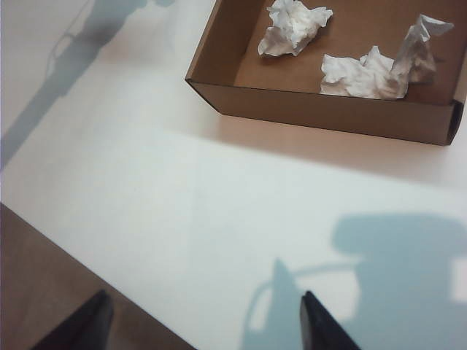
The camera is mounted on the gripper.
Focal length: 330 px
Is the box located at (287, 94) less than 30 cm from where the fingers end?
yes
